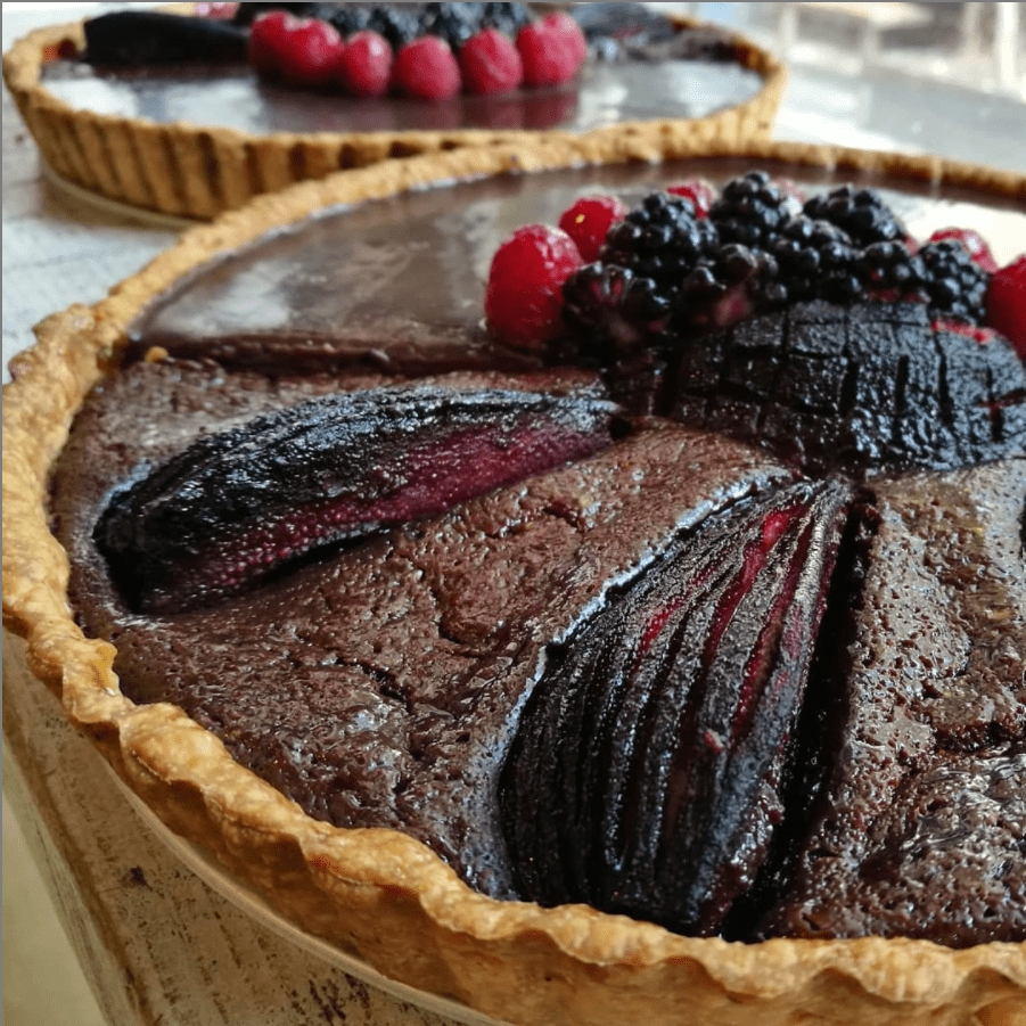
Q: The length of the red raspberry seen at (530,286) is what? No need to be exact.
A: 2 cm
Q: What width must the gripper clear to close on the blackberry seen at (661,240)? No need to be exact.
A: 2 cm
